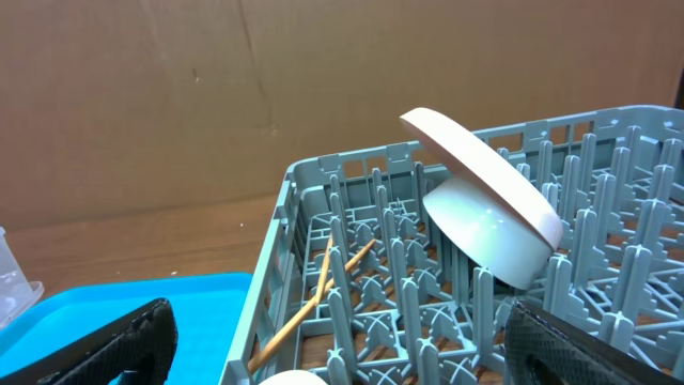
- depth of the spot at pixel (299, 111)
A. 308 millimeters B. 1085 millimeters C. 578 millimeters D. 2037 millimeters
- C.
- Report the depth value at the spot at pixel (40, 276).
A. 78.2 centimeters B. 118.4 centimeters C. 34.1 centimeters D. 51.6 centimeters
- D.
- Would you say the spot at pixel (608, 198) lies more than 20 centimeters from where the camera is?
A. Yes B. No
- A.
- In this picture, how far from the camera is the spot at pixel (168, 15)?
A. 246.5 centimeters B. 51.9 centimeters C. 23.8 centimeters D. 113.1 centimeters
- B.
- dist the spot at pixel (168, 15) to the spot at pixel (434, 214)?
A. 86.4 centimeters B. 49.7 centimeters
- B.
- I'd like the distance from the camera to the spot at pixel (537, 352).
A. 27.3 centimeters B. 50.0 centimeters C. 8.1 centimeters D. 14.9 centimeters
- C.
